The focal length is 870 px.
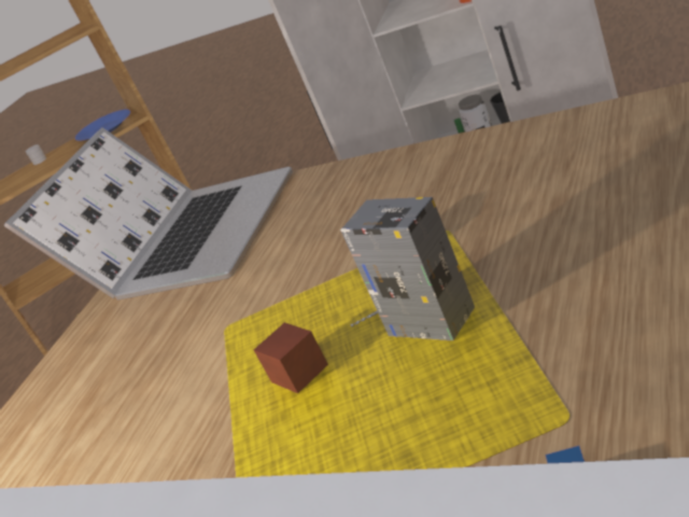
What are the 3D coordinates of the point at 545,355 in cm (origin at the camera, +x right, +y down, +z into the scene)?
(21.2, 10.3, 91.4)

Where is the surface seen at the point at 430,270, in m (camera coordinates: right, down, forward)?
(0.094, 0.014, 0.953)

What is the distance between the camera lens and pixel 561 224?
1.110 metres

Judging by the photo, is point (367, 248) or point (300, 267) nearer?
point (367, 248)

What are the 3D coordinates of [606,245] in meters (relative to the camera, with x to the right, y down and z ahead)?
(0.313, -0.016, 1.036)

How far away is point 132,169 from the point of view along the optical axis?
1.626m

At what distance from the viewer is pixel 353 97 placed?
212.5 cm

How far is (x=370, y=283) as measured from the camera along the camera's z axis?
1.006 meters

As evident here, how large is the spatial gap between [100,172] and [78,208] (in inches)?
4.27

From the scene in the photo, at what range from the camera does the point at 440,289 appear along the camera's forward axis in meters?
0.970

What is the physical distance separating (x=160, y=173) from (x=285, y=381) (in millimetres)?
760

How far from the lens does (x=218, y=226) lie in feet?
4.894

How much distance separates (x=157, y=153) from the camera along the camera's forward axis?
106.50 inches

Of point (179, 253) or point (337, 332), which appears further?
point (179, 253)

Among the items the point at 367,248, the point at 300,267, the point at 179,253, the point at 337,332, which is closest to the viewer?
the point at 367,248

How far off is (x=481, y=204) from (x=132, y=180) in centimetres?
70.1

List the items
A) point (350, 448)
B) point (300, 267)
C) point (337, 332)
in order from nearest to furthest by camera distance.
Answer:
point (350, 448), point (337, 332), point (300, 267)

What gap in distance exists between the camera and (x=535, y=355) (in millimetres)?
920

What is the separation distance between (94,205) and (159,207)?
0.429ft

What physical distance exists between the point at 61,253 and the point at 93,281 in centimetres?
6.8

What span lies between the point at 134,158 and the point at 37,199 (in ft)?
0.797

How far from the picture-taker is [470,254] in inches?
44.60
